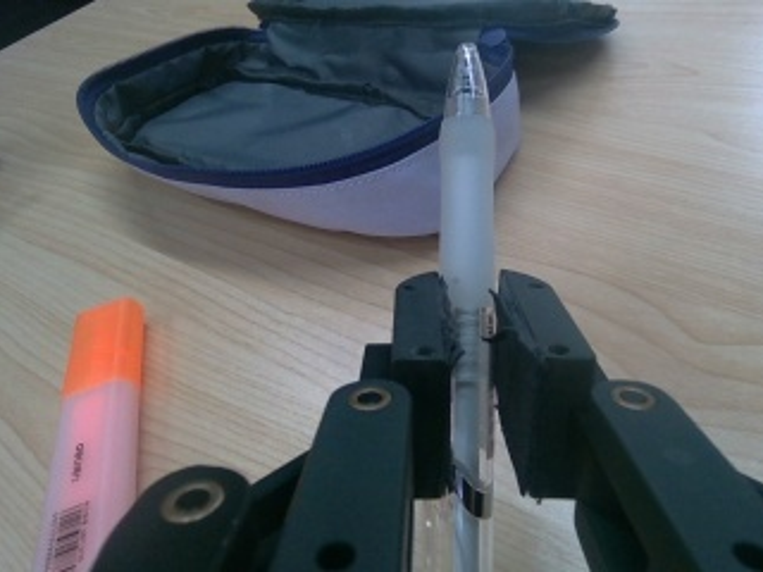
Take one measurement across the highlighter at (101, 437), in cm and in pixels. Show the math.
True size ≈ 2.4 cm
Edge pixels: (60, 431), (136, 443)
Size in the image = √((136 − 60)² + (443 − 431)²) = 77 px
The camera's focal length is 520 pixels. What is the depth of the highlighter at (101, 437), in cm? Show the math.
Depth = focal length × true size ÷ size in the image = 520 × 2.4 ÷ 77 = 16.2 cm
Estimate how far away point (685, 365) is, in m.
0.16
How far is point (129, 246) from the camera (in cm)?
24.8
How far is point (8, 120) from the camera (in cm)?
37.1
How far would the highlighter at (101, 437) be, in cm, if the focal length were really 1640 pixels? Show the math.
Depth = focal length × true size ÷ size in the image = 1640 × 2.4 ÷ 77 = 51.1 cm
